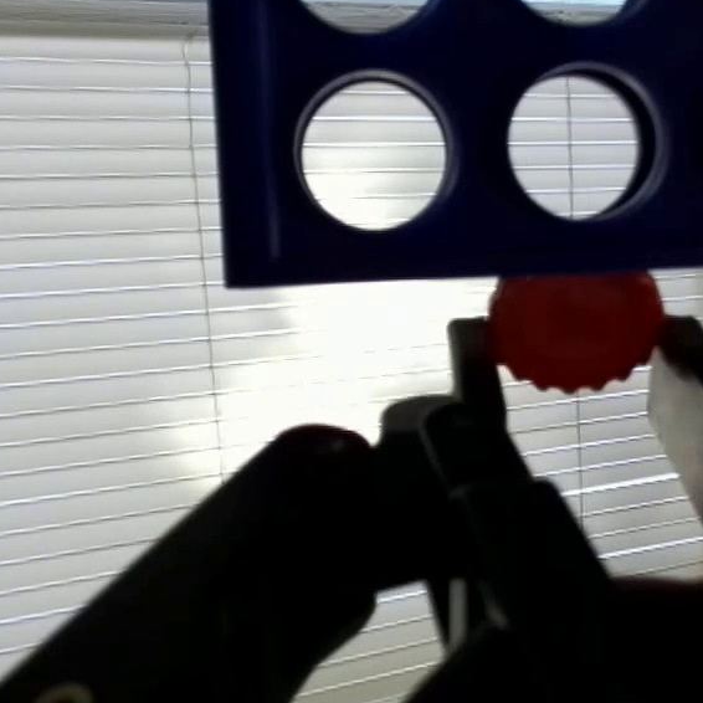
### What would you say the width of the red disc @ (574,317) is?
The red disc @ (574,317): about 0.020 meters.

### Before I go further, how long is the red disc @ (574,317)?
My estimate is 0.029 meters.

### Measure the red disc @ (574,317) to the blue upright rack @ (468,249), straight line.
Looks like 0.022 meters.

